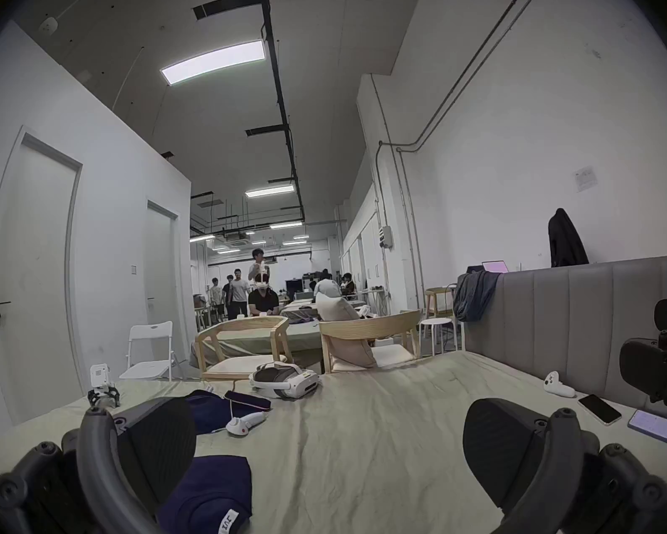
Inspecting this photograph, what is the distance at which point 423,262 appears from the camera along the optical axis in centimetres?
380.0

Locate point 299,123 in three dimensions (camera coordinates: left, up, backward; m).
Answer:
(0.859, 3.711, -5.447)

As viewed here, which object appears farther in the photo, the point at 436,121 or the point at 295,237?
the point at 295,237

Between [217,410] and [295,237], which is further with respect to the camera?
[295,237]

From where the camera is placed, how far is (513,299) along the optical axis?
2.406 ft

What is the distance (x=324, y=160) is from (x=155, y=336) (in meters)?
6.858

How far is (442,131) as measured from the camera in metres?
3.038

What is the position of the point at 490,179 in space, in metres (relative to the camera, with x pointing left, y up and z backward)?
(-1.799, 1.042, -2.275)

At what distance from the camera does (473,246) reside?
2838mm

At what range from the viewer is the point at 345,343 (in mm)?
1155

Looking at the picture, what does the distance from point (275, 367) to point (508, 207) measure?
262.0cm

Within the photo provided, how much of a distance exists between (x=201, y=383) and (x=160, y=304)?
243.5 cm

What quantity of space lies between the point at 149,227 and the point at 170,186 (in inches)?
34.18

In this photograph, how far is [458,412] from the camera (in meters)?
0.528

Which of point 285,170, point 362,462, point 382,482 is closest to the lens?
point 382,482

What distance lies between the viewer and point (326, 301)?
1.159 m

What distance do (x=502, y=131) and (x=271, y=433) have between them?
305.3 cm

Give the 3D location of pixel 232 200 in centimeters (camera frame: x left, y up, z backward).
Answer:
(363.0, 244.9, -798.3)

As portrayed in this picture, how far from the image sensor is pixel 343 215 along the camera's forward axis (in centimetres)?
799.3

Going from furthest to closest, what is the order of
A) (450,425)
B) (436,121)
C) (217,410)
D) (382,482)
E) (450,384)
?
1. (436,121)
2. (450,384)
3. (217,410)
4. (450,425)
5. (382,482)

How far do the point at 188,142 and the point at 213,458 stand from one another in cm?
698.3

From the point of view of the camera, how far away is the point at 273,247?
7594 millimetres

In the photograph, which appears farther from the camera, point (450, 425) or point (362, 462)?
point (450, 425)
